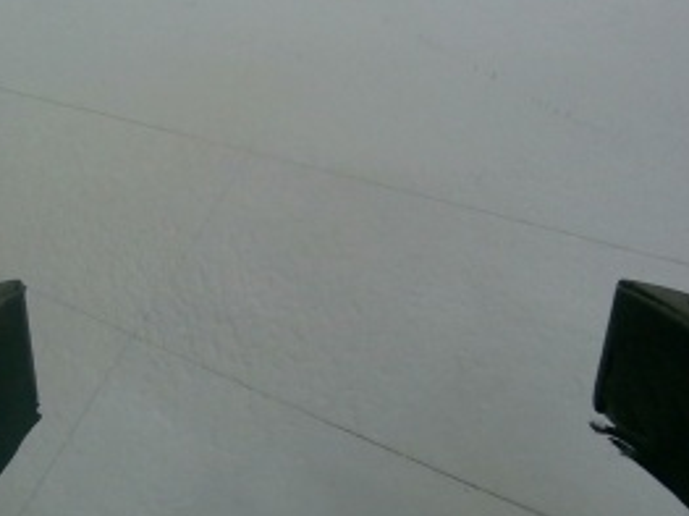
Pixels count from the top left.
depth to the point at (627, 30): 10.5 inches
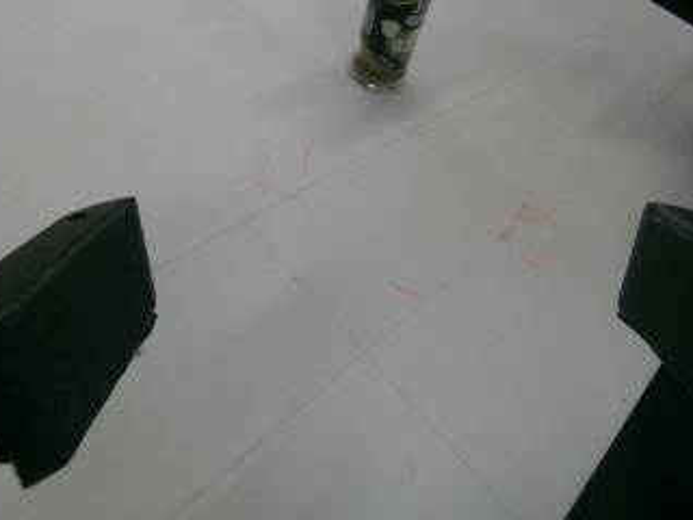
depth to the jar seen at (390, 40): 11.6 inches
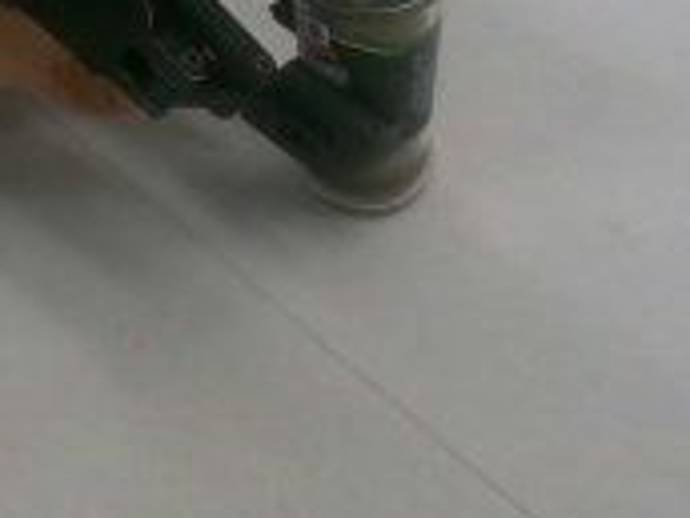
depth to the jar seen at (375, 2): 8.1 inches
